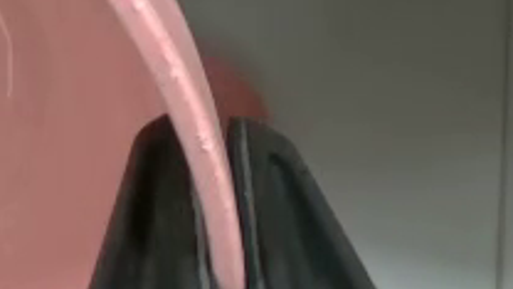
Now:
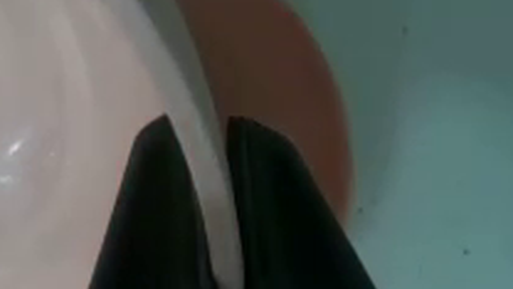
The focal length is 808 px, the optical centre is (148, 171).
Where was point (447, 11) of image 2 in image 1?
[323, 118]
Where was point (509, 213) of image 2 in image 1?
[333, 203]
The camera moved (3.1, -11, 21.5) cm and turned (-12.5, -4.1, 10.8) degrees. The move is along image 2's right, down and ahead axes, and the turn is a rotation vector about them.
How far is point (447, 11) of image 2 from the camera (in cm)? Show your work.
Match in image 1: (323, 118)
Lens distortion: small
Corrected for the turn = (323, 118) rotated by (12.5, 4.1, -10.8) degrees = (362, -107)
Shift in y = -107 - 11 = -118 px
Pixels from centre = -107 - 171 = -278 px
Depth = (focal length * move down - pixels from centre * move ahead) / shift = (808 * (-11) - (-278) * 21.5) / (-118) = (-8888 - (-5977)) / (-118) = -2911 / (-118) = 24.7 cm
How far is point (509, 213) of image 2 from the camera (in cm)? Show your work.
Match in image 1: (333, 203)
Lens distortion: small
Corrected for the turn = (333, 203) rotated by (12.5, 4.1, -10.8) degrees = (385, -18)
Shift in y = -18 - 213 = -231 px
Pixels from centre = -18 - 171 = -189 px
Depth = (focal length * move down - pixels from centre * move ahead) / shift = (808 * (-11) - (-189) * 21.5) / (-231) = (-8888 - (-4063.5)) / (-231) = -4824.5 / (-231) = 20.9 cm
